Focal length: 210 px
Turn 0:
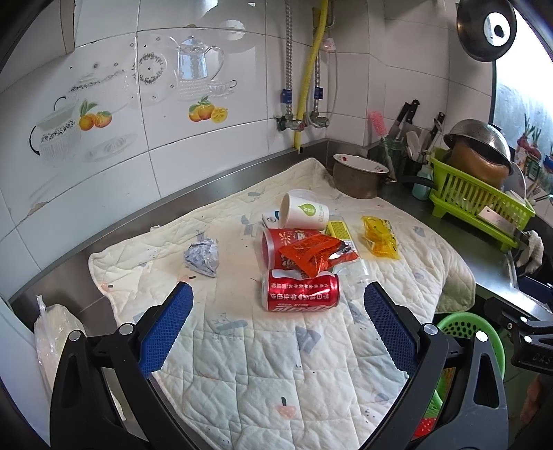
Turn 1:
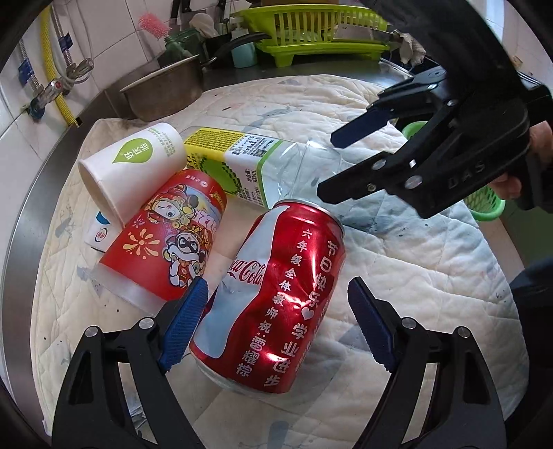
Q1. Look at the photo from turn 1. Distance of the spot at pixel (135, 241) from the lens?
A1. It's 0.108 metres away.

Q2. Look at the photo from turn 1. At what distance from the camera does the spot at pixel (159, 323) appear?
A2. About 0.072 metres from the camera.

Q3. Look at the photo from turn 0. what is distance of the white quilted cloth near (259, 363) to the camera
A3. I'd estimate 0.250 metres.

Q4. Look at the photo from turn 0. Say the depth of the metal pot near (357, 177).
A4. The metal pot near (357, 177) sits about 0.577 metres away.

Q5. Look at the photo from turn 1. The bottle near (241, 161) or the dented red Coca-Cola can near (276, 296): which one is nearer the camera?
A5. The dented red Coca-Cola can, by the look of it.

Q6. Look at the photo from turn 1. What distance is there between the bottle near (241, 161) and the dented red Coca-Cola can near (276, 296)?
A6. Just about 0.106 metres.

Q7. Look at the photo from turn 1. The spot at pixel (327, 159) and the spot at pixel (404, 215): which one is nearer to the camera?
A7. The closer one is the spot at pixel (404, 215).

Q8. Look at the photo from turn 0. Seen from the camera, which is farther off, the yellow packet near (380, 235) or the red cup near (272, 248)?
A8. That's the yellow packet.

